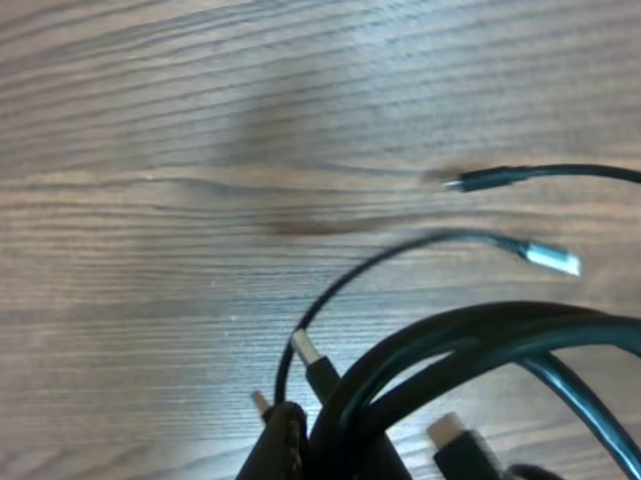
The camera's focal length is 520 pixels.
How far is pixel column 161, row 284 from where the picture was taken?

285 millimetres.

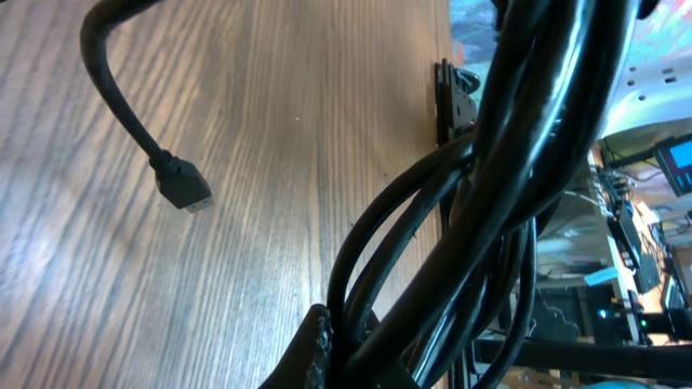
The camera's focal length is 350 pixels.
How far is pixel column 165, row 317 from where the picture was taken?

205 millimetres.

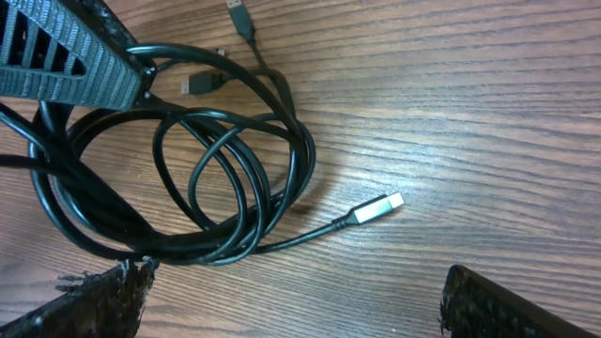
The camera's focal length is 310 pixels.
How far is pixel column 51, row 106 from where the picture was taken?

101 millimetres.

